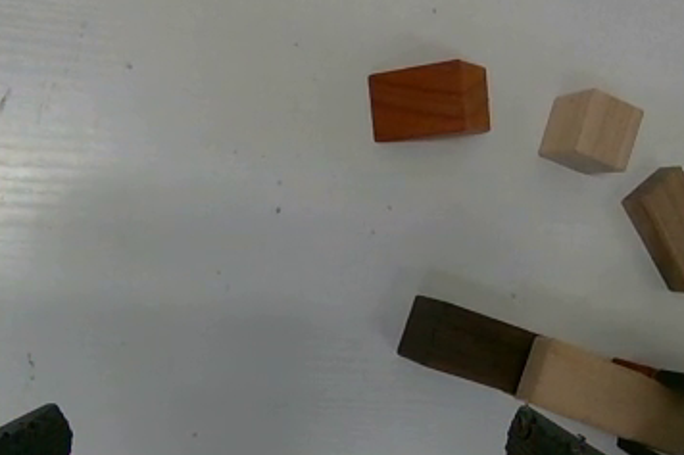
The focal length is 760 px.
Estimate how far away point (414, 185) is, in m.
0.34
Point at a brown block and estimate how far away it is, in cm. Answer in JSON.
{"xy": [673, 227], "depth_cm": 37.5}
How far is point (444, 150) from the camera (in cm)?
34.7
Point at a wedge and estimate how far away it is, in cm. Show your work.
Pixel: (429, 100)
Edges: (372, 108), (486, 94)
Size in the image = √((486 − 372)² + (108 − 94)²) = 115 px
Actual size ≈ 5.0 cm
Distance = focal length × actual size / size in the image = 760 × 5.0 / 115 = 33.0 cm
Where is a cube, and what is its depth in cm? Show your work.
Pixel: (590, 131)
Edges: (548, 117), (632, 145)
Size in the image = √((632 − 548)² + (145 − 117)²) = 89 px
Actual size ≈ 4.0 cm
Distance = focal length × actual size / size in the image = 760 × 4.0 / 89 = 34.2 cm
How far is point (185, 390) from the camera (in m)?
0.33
